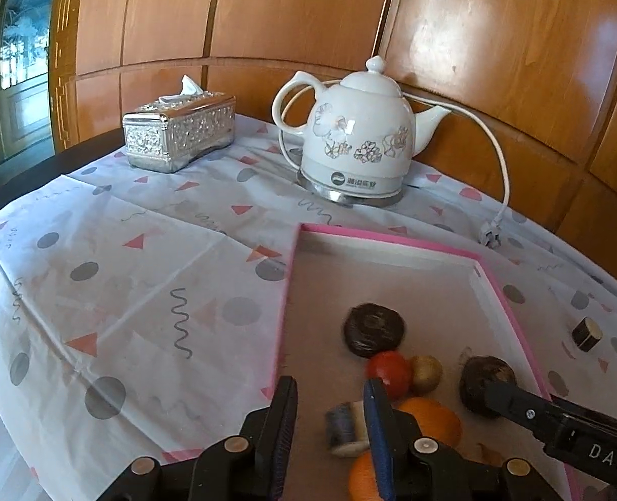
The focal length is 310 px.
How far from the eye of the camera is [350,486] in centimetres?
11.8

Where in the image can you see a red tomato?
(388,373)

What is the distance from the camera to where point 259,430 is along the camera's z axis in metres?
0.081

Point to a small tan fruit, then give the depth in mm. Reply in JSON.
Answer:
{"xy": [426, 373], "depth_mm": 171}

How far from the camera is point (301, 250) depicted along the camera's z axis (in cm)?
28.9

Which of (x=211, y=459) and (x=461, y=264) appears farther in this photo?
(x=461, y=264)

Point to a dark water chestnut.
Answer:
(485, 378)

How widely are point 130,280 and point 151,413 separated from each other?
129mm

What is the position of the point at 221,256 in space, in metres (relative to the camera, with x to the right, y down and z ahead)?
(-0.078, 0.004, 0.275)

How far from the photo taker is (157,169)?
429 millimetres

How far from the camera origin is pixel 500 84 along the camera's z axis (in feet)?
1.226

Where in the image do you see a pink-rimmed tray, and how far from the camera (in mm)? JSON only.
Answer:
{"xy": [432, 296], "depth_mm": 262}

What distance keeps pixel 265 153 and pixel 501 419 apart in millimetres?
488

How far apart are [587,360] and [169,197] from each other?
0.540 m

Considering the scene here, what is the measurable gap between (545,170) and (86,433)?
0.638 metres

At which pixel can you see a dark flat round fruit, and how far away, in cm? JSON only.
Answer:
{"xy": [374, 330], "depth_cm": 19.7}

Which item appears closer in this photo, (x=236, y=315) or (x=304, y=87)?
(x=236, y=315)

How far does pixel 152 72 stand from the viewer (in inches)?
25.87

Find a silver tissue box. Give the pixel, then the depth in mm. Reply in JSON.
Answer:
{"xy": [178, 130], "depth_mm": 407}

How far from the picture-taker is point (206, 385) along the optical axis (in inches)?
6.67

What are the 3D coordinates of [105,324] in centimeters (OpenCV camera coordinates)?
(-15.5, 4.8, 19.4)

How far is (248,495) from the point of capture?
0.189 ft

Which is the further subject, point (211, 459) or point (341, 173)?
point (341, 173)
